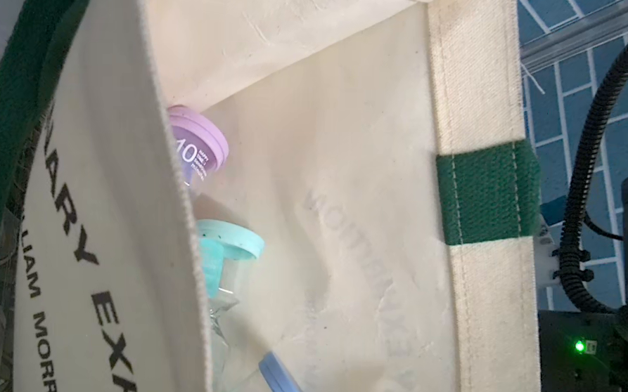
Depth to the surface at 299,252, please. About 27.9 cm from the camera.
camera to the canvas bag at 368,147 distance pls Its depth is about 25.4 cm.
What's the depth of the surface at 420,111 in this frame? 23.8 cm from the camera.
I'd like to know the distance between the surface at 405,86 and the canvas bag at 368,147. approx 3.2 cm
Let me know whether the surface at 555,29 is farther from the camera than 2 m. no
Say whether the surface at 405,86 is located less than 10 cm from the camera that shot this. no
